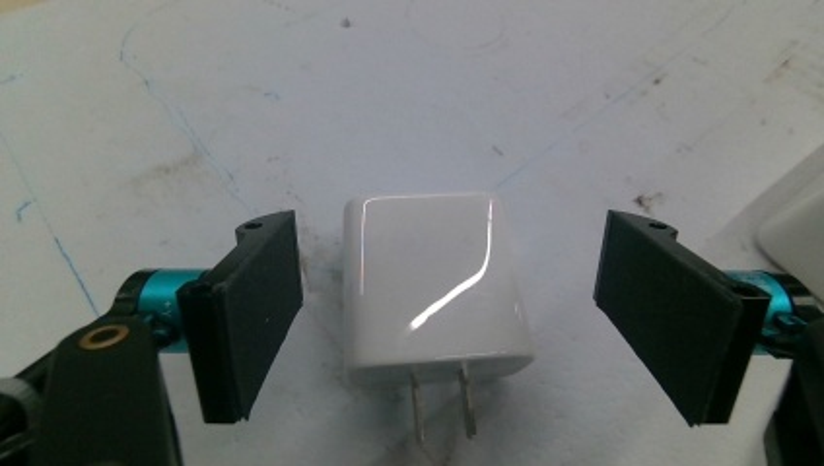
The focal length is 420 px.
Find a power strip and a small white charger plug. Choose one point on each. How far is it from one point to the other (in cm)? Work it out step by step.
Power strip: pixel (791, 222), depth ≈ 14.0 cm
Small white charger plug: pixel (438, 286), depth ≈ 10.8 cm
Gap in the image plane ≈ 12.2 cm
Depth gap = 14.0 - 10.8 = 3.2 cm
Straight-line distance = √(gap in the image plane² + depth gap²) = √(12.2² + 3.2²) = 12.6 cm
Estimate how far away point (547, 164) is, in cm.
16.7
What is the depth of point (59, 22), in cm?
19.0
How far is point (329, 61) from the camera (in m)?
0.189
